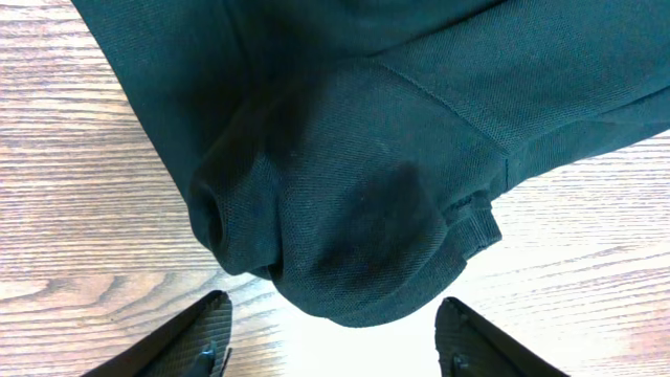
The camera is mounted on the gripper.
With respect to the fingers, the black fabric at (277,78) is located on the left.
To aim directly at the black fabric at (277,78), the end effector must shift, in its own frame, up.
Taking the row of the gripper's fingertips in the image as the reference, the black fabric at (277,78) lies above it.
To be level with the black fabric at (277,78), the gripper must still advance 0.096 m.
